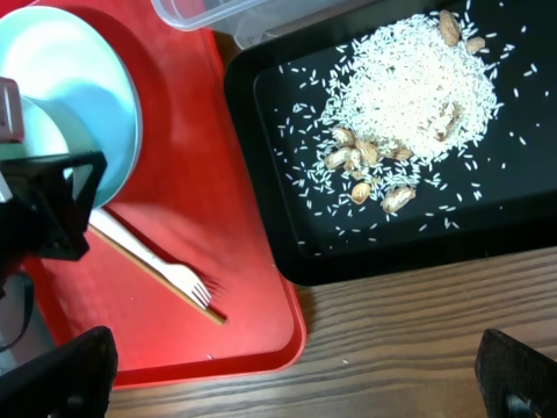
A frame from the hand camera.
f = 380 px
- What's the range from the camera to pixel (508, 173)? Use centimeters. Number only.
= 27.4
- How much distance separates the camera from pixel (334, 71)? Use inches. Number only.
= 11.5
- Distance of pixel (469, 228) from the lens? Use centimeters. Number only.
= 29.2
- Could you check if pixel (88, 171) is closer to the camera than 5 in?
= nope
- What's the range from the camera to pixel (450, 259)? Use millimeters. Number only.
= 275
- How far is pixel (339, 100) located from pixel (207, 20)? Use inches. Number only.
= 4.8
